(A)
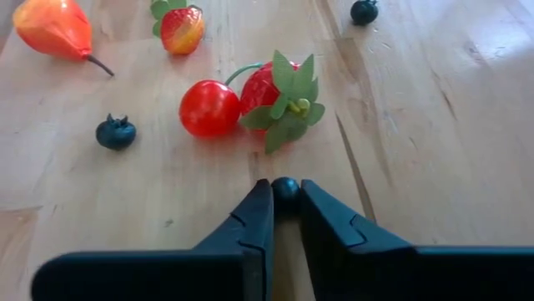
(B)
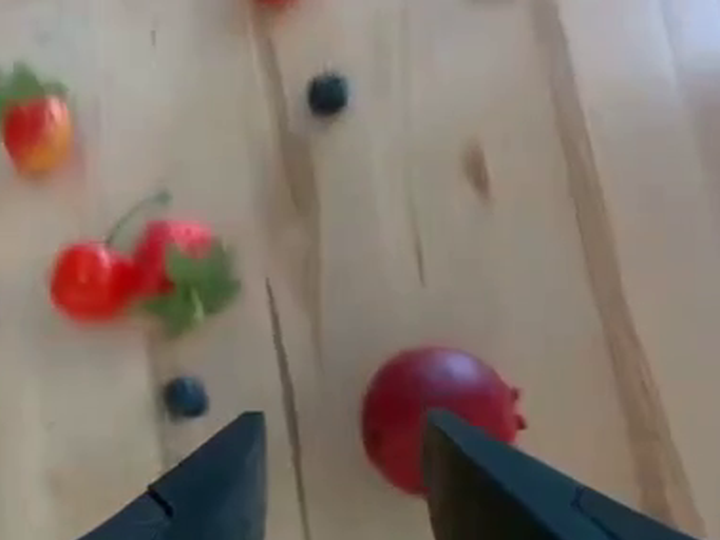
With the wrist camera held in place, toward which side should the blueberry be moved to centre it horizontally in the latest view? Right
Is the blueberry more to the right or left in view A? Left
